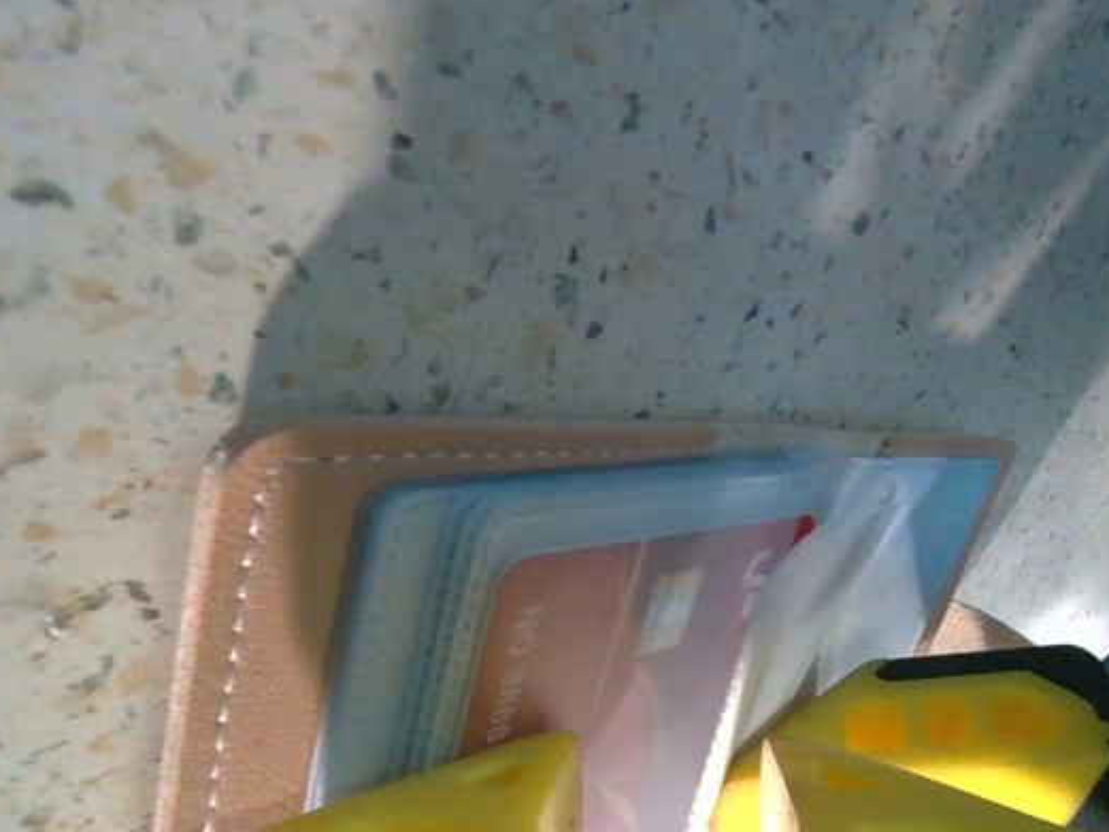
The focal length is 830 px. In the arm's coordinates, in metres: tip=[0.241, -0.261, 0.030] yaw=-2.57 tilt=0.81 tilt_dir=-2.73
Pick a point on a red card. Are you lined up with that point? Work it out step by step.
Red card: pixel (594, 667)
Going straight down, the gripper lands at: (595, 715)
Gap right in the image ~ 0.000 m
Gap up in the image ~ 0.008 m
Image right, in the arm's axes = (cos(yaw), sin(yaw)) = (cos(-2.57), sin(-2.57)) = (-0.841, -0.541)
Image up, in the arm's axes = (-sin(yaw), cos(yaw)) = (0.541, -0.841)
Move = gap right * image right + gap up * image up = 0.000 * (-0.841, -0.541) + 0.008 * (0.541, -0.841) = (0.004, -0.007) m
New position = tip + move = (0.241, -0.261) + (0.004, -0.007) = (0.245, -0.268) m
Length of the move = sqrt(0.004**2 + (-0.007)**2) = 0.008 m
Lined up (within 0.02 m)? 0.008 < 0.02, so yes
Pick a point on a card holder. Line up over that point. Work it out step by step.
Card holder: pixel (222, 645)
Going straight down, the gripper lands at: (595, 715)
Gap right in the image ~ -0.033 m
Gap up in the image ~ 0.032 m
Image right, in the arm's axes = (cos(yaw), sin(yaw)) = (cos(-2.57), sin(-2.57)) = (-0.841, -0.541)
Image up, in the arm's axes = (-sin(yaw), cos(yaw)) = (0.541, -0.841)
Move = gap right * image right + gap up * image up = -0.033 * (-0.841, -0.541) + 0.032 * (0.541, -0.841) = (0.045, -0.009) m
New position = tip + move = (0.241, -0.261) + (0.045, -0.009) = (0.286, -0.270) m
Length of the move = sqrt(0.045**2 + (-0.009)**2) = 0.046 m
Lined up already (within 0.02 m)? 0.046 >= 0.02, so no
